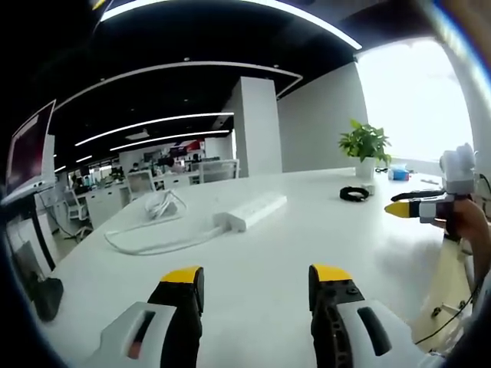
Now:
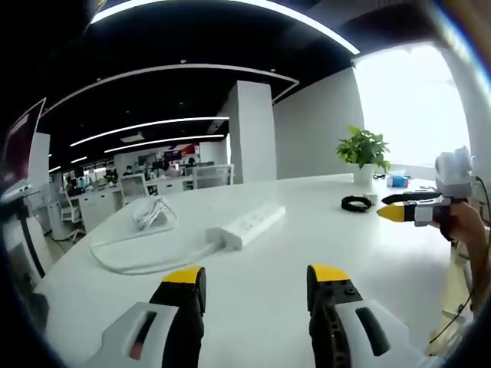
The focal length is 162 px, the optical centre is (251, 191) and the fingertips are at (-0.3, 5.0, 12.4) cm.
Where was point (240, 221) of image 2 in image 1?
[245, 207]
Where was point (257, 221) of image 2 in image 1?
[260, 207]
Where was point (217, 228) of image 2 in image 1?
[224, 213]
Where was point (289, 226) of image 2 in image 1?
[291, 214]
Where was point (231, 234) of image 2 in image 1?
[236, 219]
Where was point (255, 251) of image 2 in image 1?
[259, 234]
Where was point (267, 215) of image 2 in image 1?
[270, 203]
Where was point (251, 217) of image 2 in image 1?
[254, 204]
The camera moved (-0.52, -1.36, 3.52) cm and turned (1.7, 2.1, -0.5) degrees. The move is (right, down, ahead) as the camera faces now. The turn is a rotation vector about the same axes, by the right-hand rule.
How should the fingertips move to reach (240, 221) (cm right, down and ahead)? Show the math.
In image 1: (245, 207)
Lens distortion: small
Corrected for the turn = (245, 207) rotated by (-1.7, -2.1, 0.5) degrees = (239, 212)
Disparity in y = 212 - 221 = -9 px, too small to triangulate
Depth by eye ≈ 30.1 cm
Right of the camera ≈ -2.2 cm
Down from the camera ≈ 5.7 cm
Offset = (right, down, depth) - fingertips = (-2.2, 5.7, 30.1) - (-0.3, 5.0, 12.4) = (-1.9, 0.7, 17.7) cm
Would closing now pinch that exact spot? no
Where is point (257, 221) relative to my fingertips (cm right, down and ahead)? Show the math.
In image 1: (260, 207)
Lens distortion: small
Corrected for the turn = (260, 207) rotated by (-1.7, -2.1, 0.5) degrees = (254, 212)
Disparity in y = 212 - 221 = -9 px, too small to triangulate
Depth by eye ≈ 31.9 cm
Right of the camera = (x - centre x) × depth / focal length = (257 - 251) × 31.9 / 162 = 1.2 cm
Down from the camera = (y - centre y) × depth / focal length = (221 - 191) × 31.9 / 162 = 5.9 cm
Offset = (right, down, depth) - fingertips = (1.2, 5.9, 31.9) - (-0.3, 5.0, 12.4) = (1.5, 0.9, 19.5) cm
Would closing now pinch that exact spot? no
